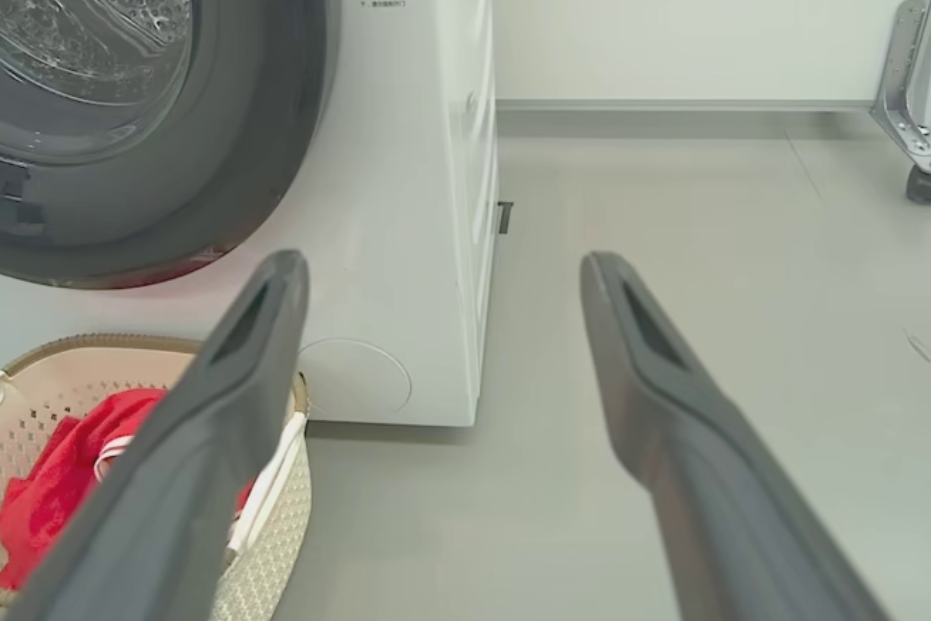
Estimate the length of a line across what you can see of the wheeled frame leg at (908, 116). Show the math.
Physical span ≈ 23.4 cm
Endpoints: (894, 25), (922, 202)
Span in the image = √((922 − 894)² + (202 − 25)²) = 179 px
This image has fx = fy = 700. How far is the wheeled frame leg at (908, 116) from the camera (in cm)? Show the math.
Depth = focal length × physical span / span in the image = 700 × 23.4 / 179 = 91.5 cm
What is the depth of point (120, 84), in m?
0.480
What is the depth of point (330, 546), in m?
0.546
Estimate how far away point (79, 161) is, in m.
0.483
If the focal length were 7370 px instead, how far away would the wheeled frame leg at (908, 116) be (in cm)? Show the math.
Depth = focal length × physical span / span in the image = 7370 × 23.4 / 179 = 963.5 cm
